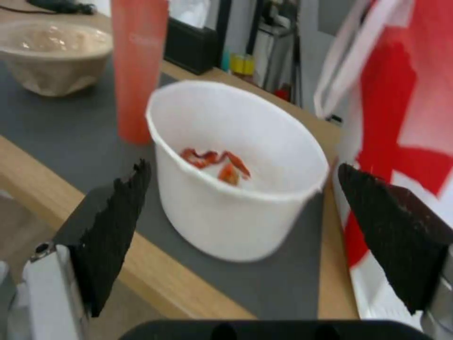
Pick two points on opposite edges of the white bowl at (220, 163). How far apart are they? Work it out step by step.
True size ≈ 21.1 cm
Opposite edges: (174, 226), (267, 101)
Size in pixels = √((267 − 174)² + (226 − 101)²) = 156 px
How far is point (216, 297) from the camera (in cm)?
24.7
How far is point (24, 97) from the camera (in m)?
0.366
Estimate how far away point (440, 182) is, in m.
0.184
